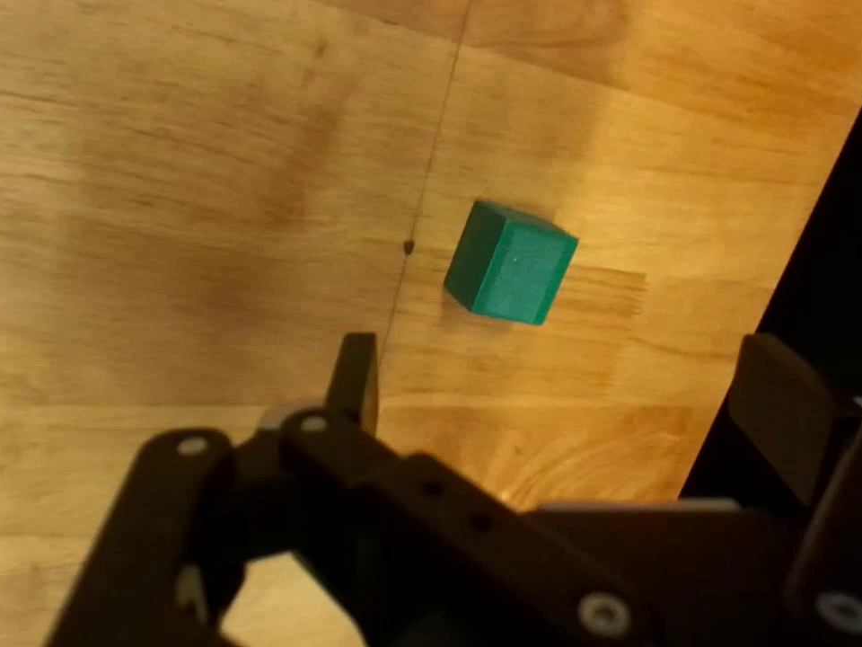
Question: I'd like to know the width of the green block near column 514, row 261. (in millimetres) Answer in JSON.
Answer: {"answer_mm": 53}

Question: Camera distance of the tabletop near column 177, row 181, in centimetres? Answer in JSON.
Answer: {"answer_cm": 25.6}

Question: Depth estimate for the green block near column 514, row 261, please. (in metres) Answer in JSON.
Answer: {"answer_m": 0.300}

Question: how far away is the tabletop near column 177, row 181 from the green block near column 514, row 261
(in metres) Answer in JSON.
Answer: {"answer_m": 0.145}

